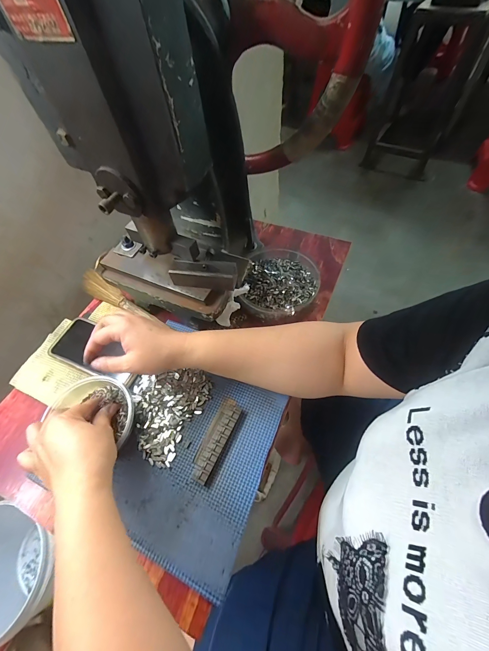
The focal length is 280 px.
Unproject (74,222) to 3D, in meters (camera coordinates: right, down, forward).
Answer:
(-0.348, -0.211, 0.567)

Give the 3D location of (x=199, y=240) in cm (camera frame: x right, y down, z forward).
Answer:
(-7.6, -14.4, 46.7)

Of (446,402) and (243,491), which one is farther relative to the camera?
(243,491)

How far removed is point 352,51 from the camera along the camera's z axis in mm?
340

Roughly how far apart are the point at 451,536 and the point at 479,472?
0.155ft

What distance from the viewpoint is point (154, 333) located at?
1.089 feet

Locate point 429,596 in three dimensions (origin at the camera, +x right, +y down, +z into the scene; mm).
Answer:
(114, 168, 171)

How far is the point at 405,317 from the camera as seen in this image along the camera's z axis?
31.0 cm

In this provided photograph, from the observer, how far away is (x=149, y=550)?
30.8 centimetres

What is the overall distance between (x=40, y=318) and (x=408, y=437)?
27.45 inches

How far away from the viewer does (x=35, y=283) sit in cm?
55.1

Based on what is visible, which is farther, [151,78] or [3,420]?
[3,420]

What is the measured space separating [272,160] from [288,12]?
0.161m

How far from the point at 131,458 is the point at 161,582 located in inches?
5.24

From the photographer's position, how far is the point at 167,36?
199mm

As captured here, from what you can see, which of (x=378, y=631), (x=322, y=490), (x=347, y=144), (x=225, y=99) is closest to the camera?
(x=378, y=631)

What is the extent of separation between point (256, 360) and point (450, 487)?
0.207 m

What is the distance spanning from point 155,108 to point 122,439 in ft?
1.142

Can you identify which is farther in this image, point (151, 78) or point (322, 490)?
point (322, 490)

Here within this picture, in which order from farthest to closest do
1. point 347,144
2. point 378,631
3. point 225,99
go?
point 347,144
point 225,99
point 378,631

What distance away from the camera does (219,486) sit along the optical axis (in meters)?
0.335

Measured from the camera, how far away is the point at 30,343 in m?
0.613

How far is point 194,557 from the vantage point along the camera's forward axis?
30.3 cm
